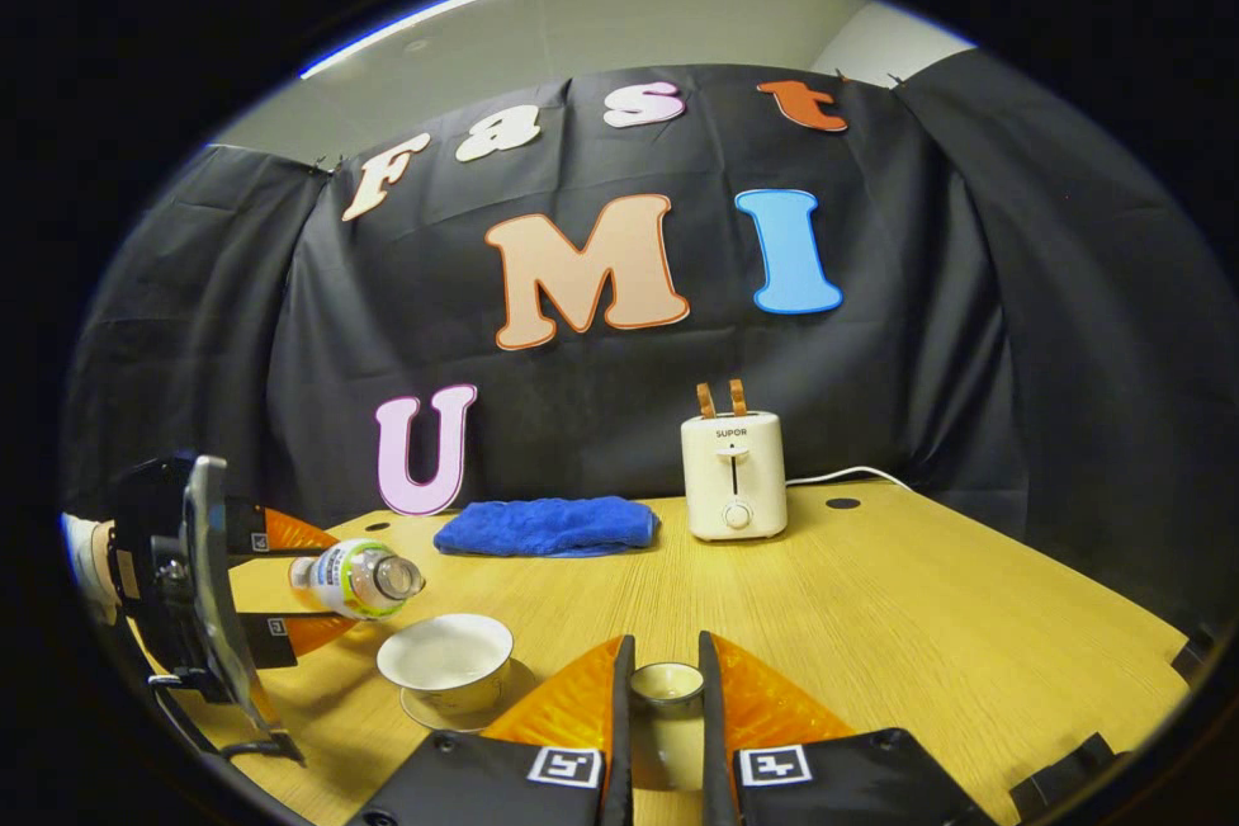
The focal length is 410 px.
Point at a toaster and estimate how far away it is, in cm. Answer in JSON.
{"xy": [734, 476], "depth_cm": 49.8}
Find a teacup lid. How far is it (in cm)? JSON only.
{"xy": [666, 685], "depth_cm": 11.1}
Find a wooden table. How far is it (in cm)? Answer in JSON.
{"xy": [932, 607], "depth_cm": 27.0}
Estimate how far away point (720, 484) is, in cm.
50.5
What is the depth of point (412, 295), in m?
0.750
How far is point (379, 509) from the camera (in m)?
0.866
